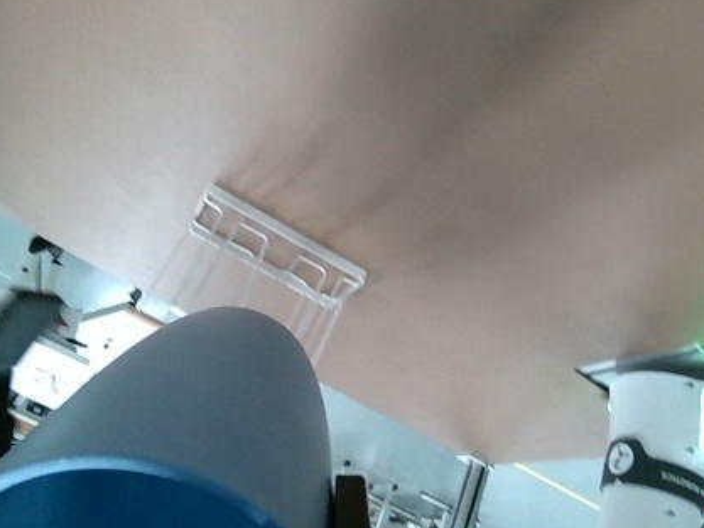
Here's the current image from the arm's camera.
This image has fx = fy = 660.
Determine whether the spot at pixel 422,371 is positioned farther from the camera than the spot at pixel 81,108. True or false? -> True
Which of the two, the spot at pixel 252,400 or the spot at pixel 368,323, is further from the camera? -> My answer is the spot at pixel 368,323.
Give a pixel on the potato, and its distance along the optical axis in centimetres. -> This photo doesn't show any potato.
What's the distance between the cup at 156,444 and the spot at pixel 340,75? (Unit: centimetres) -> About 49.6 cm.
